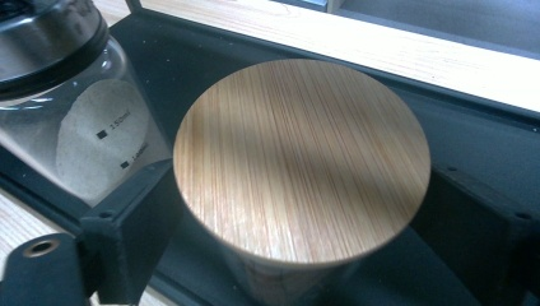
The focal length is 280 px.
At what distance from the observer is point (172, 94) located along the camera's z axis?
0.209 metres

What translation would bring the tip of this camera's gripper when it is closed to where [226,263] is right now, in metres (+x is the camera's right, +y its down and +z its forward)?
(-0.030, 0.048, 0.024)

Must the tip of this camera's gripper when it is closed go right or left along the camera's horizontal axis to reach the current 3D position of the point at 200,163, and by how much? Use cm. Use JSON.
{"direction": "left", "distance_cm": 2.5}

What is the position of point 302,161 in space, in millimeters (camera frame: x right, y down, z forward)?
(8, 2, 70)

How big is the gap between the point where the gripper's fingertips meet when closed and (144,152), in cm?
6.9

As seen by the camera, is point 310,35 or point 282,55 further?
point 310,35

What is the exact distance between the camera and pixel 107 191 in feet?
0.414

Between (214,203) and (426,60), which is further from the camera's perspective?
(426,60)

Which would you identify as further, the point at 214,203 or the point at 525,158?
the point at 525,158

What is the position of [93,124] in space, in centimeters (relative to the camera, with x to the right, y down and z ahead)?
(-6.6, -1.1, 10.3)

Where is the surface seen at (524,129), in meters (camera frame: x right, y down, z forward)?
(0.166, -0.015, 0.179)

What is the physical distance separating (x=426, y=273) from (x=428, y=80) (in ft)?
0.517

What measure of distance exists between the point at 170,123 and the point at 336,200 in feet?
0.518

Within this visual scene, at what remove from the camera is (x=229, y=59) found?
231 millimetres

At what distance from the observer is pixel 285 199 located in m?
0.064

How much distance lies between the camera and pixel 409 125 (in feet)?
0.241

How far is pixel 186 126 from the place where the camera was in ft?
0.254

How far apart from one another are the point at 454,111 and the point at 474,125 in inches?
0.61

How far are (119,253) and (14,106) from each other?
2.69 inches

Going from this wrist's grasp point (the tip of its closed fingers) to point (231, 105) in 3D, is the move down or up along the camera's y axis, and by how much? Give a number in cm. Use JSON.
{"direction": "up", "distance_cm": 2.1}

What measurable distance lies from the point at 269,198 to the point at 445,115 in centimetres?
17.6

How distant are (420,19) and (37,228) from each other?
163.3 cm

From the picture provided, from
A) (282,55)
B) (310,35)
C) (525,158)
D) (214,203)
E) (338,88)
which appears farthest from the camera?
(310,35)

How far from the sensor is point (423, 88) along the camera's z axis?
19.6 cm

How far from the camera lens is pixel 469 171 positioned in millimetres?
163

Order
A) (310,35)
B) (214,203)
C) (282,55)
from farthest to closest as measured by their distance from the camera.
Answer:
(310,35)
(282,55)
(214,203)

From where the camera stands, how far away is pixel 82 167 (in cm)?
11.4
